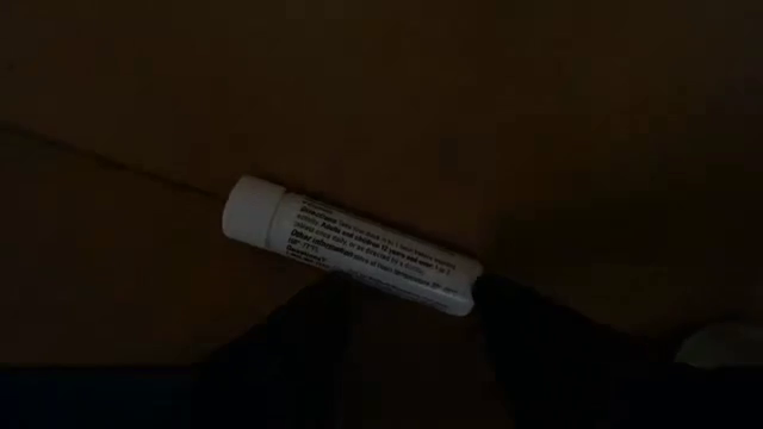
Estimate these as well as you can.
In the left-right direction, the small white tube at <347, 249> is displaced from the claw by 2.0 centimetres to the left.
